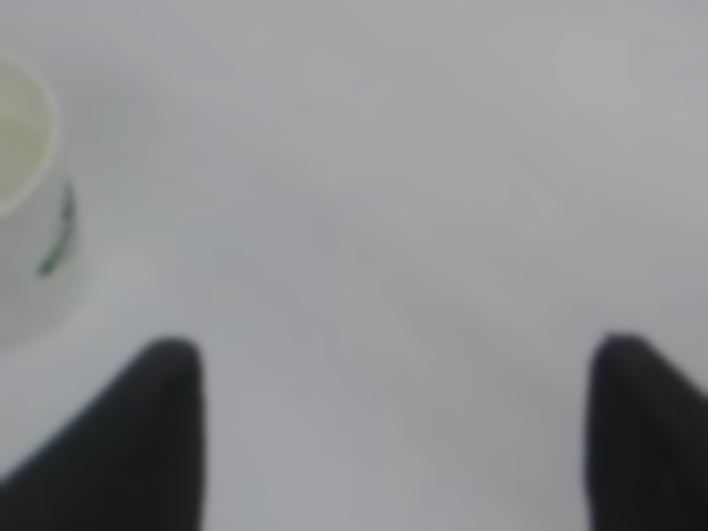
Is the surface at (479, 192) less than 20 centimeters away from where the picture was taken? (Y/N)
N

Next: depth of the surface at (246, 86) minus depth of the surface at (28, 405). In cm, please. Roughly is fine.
8

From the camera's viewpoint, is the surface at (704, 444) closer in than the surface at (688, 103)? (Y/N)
Y

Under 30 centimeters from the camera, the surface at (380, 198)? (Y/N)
N

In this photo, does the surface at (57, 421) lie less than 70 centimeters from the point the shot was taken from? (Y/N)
Y

